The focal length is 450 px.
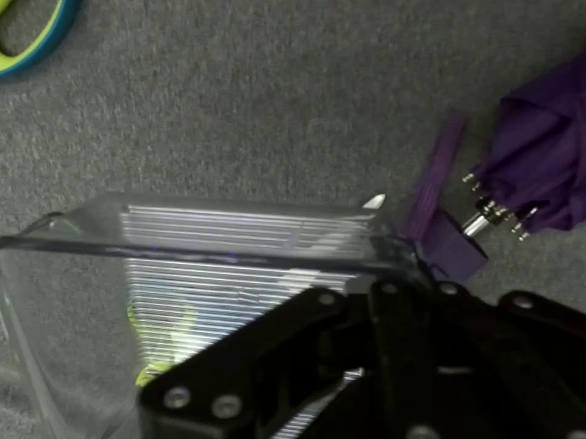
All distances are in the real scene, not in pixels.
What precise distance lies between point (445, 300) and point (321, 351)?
36 millimetres

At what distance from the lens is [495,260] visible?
26.4cm

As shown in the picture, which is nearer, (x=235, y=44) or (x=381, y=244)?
(x=381, y=244)

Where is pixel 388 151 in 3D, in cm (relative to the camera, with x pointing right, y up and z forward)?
(5.4, 3.8, 24.8)

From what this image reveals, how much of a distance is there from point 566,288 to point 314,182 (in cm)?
16.7

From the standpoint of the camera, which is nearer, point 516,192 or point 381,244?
point 381,244

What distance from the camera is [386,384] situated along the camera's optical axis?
0.080 meters

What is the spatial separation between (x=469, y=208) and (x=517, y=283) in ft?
0.197

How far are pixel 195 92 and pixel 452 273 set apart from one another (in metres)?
0.170

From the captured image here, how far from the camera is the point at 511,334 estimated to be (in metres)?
0.097

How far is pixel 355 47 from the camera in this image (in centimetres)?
23.1

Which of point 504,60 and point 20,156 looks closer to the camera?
point 504,60

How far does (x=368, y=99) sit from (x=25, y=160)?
0.669ft

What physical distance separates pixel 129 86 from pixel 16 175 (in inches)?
3.66

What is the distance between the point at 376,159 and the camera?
0.251m

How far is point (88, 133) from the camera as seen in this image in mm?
264

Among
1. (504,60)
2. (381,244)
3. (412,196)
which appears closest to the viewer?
(381,244)

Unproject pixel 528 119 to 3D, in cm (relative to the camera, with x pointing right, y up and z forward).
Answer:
(11.1, 4.7, 20.5)

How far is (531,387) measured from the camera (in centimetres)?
7.9

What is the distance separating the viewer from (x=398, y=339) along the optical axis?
0.095m

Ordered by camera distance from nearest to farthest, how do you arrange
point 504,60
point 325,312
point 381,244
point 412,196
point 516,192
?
point 325,312 → point 381,244 → point 516,192 → point 504,60 → point 412,196

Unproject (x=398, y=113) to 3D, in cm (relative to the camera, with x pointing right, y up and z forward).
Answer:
(5.7, 5.7, 24.0)

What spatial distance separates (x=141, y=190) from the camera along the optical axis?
0.271 metres
